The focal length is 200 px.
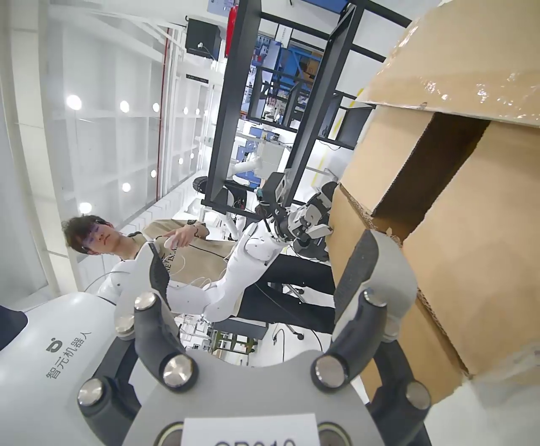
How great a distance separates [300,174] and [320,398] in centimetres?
77.9

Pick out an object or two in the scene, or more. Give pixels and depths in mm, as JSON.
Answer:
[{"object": "matching label", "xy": [250, 431], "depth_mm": 46}]

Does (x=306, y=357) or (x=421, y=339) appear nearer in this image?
(x=306, y=357)

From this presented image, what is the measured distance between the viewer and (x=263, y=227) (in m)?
0.52

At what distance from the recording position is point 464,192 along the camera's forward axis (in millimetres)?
137

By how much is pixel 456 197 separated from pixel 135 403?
21.8 centimetres

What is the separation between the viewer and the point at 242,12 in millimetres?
566

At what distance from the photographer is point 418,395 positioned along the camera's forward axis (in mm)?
61

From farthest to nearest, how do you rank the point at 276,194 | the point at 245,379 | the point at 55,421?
the point at 276,194 > the point at 55,421 > the point at 245,379

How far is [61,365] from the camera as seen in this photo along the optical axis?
258 mm

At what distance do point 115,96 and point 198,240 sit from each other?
4574mm

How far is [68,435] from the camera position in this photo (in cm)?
22.1

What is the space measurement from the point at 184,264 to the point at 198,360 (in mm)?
874

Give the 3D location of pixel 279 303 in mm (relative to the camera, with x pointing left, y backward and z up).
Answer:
(-74, -897, -355)

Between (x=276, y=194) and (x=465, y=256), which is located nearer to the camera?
(x=465, y=256)

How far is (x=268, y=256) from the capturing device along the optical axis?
0.55 m

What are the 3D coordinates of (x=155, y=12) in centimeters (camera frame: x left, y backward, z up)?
(149.0, -255.0, 295.0)

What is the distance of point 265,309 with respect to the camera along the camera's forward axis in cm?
87.7
